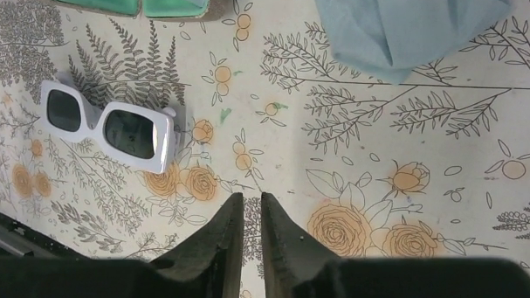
Q1. Report the distance the light-blue cloth located at (395, 15) lies ahead of the fingertips along the gripper's heading.
A: 0.12 m
B: 0.19 m
C: 0.08 m
D: 0.05 m
A1. C

Q2. Left or right: which way must the jaws travel to line up with the light-blue cloth located at (395, 15)?
A: left
B: right
A2. B

